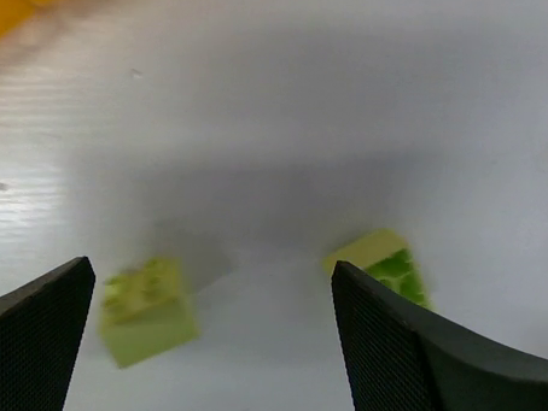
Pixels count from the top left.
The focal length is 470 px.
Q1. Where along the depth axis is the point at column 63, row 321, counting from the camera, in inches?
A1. 4.7in

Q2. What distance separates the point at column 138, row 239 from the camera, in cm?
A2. 18.0cm

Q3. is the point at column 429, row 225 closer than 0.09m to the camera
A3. no

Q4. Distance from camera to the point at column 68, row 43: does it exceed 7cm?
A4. yes

